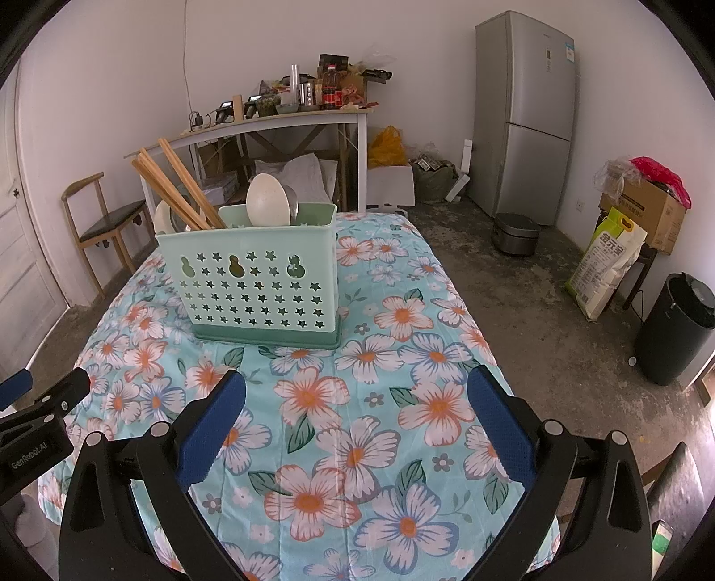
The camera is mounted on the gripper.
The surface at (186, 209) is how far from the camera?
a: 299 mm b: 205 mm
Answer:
b
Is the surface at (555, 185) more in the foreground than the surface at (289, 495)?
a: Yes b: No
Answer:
b
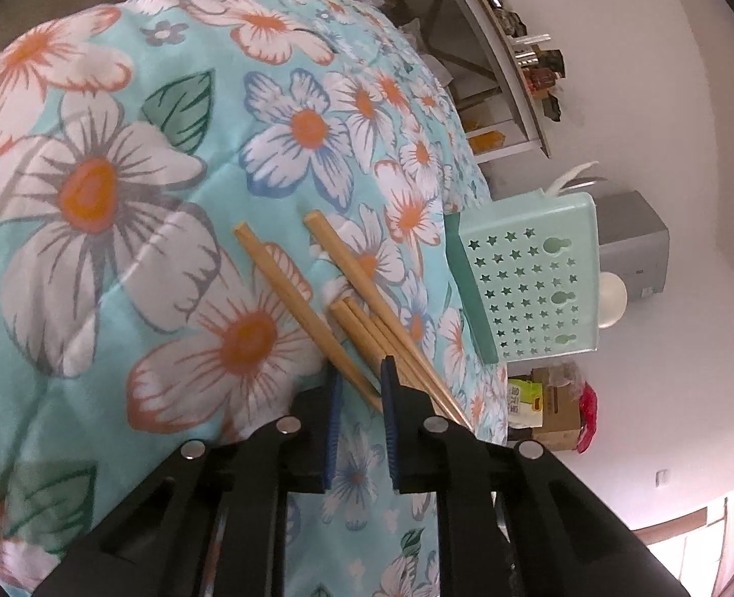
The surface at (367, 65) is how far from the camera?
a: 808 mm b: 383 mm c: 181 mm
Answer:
c
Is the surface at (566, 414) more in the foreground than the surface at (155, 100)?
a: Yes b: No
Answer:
b
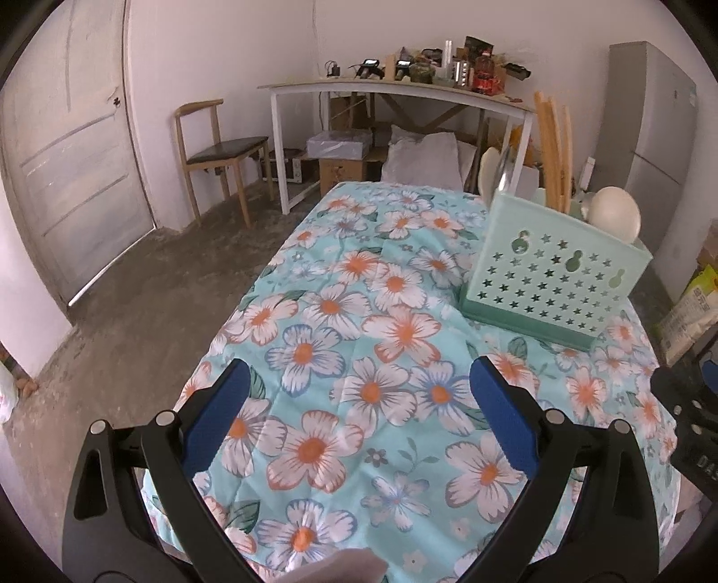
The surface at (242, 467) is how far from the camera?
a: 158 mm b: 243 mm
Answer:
a
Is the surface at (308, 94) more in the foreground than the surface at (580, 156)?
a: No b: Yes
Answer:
a
